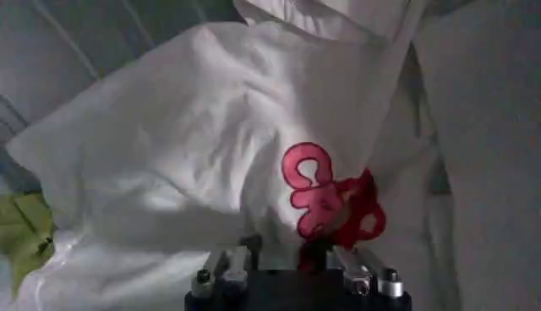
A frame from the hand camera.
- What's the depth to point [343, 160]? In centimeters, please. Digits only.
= 29.1
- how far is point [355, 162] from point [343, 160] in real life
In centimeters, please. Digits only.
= 1.2
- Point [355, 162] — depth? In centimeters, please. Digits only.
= 29.0
